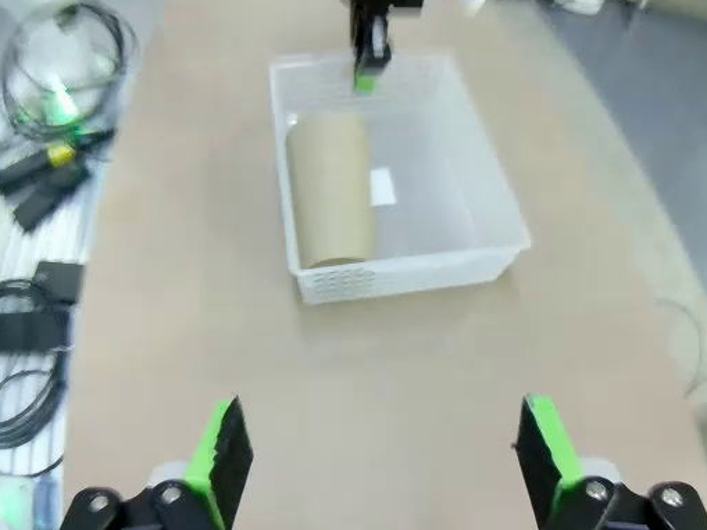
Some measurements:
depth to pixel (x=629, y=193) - 172.7 centimetres
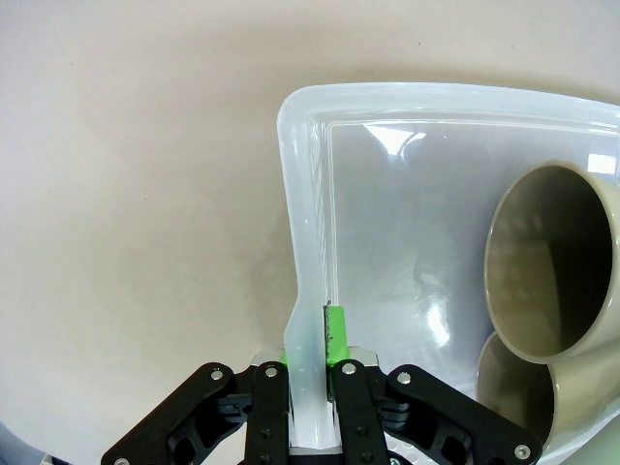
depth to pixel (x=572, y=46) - 13.4 centimetres
